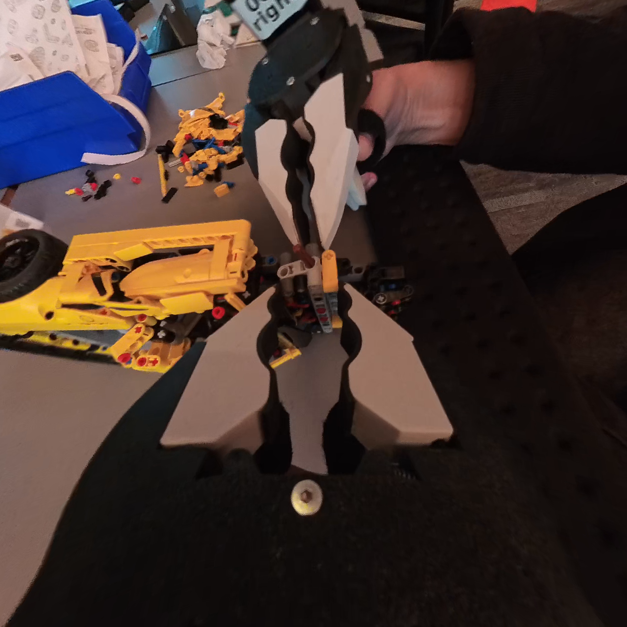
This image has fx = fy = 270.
> Give the 3D distance separating the spot at pixel <523, 216> and the spot at pixel <202, 380>.
roughly 52.4 inches
> At what distance from the camera does the spot at pixel <565, 466> appear?
roughly 5.9 inches
> farther from camera: the spot at pixel <5, 471> or the spot at pixel <619, 181>?
the spot at pixel <619, 181>
> How far back from the lens is the spot at pixel <202, 380>?
roughly 3.1 inches
